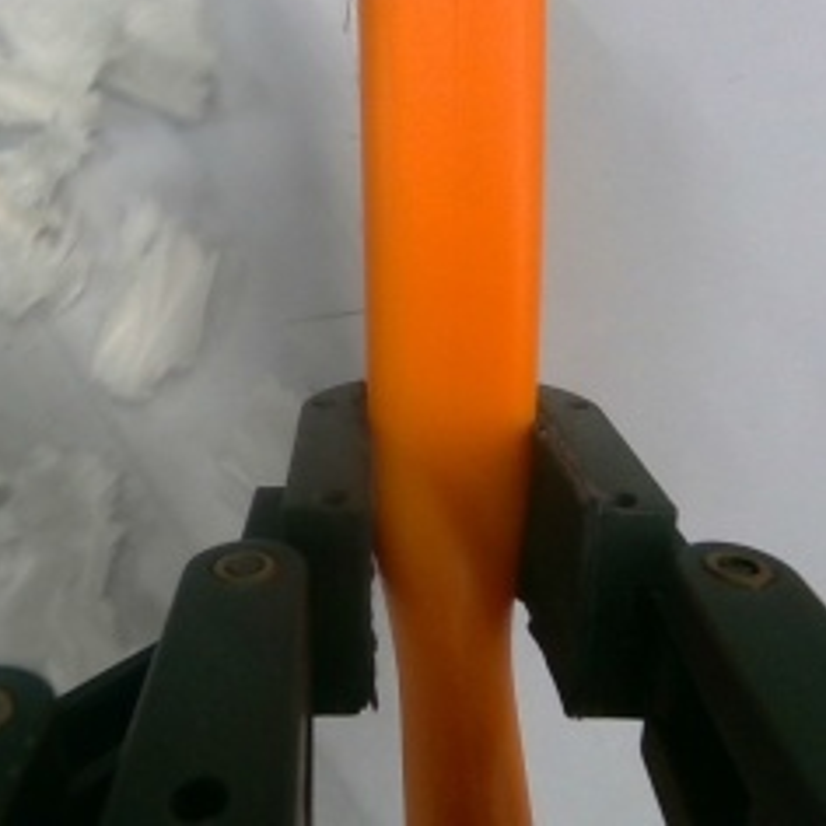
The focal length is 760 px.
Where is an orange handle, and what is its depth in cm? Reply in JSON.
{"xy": [453, 36], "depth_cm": 8.2}
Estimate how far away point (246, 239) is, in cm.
19.6
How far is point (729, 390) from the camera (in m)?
0.210
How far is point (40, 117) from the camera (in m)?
0.191
